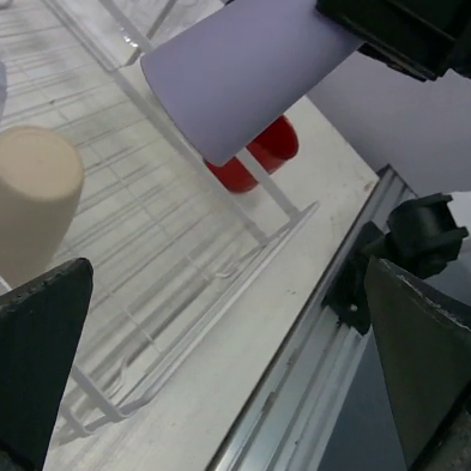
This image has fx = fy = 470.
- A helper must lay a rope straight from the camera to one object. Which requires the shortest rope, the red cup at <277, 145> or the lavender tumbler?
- The lavender tumbler
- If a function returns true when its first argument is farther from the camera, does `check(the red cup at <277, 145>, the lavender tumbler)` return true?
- Yes
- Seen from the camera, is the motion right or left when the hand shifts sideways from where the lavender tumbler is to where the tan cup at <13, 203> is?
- Left
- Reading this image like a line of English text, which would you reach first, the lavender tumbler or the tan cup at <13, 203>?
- The tan cup
